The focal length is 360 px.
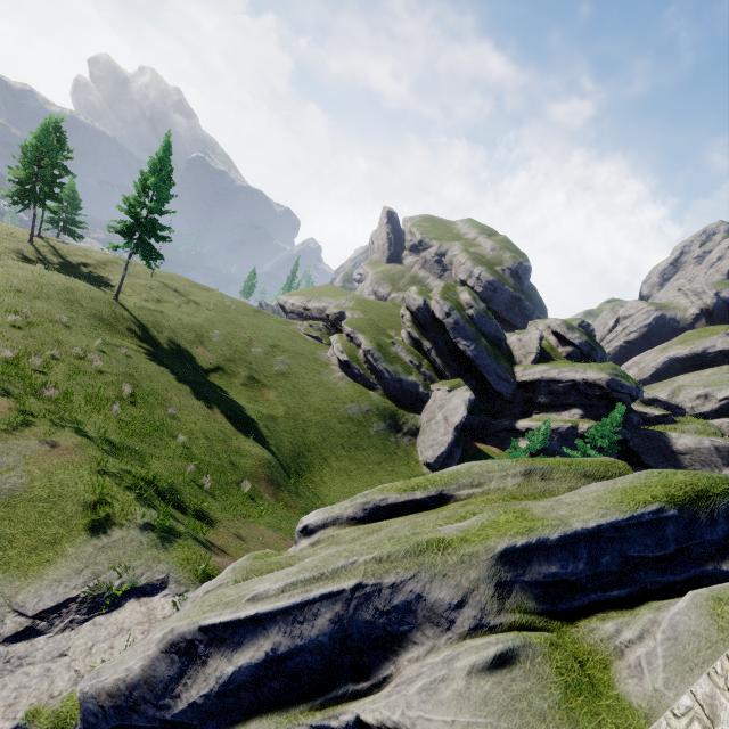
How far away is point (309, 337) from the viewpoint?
53.2 metres

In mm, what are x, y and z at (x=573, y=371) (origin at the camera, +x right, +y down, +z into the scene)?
(22113, 783, 38562)

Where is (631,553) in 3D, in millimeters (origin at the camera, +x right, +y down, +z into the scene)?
(3856, 2721, 5262)

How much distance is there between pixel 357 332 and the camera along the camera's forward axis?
46688 mm

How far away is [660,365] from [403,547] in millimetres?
74649

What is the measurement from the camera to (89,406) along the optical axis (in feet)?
57.6

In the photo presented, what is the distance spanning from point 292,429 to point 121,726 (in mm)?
27005

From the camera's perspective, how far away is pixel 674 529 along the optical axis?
17.6 ft

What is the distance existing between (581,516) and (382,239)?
80.1 metres

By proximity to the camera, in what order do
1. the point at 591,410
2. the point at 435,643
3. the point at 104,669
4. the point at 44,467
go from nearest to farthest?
1. the point at 435,643
2. the point at 104,669
3. the point at 44,467
4. the point at 591,410

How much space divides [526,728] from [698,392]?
57.1 m

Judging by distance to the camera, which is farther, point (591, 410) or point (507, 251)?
point (507, 251)

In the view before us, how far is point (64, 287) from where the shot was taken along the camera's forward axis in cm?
3005

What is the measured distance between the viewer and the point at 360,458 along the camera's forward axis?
34.5 meters

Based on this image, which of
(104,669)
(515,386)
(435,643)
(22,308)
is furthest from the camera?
(515,386)

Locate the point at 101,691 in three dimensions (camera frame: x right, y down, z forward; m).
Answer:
(-4.20, 5.24, 5.84)

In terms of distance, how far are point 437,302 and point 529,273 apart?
1396 inches

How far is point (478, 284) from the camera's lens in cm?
6438

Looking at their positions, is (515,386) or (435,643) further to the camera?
(515,386)

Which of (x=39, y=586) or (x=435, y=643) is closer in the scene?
(x=435, y=643)

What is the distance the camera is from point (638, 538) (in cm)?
531

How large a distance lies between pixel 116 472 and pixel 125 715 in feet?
30.0

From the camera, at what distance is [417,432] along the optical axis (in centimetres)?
4138
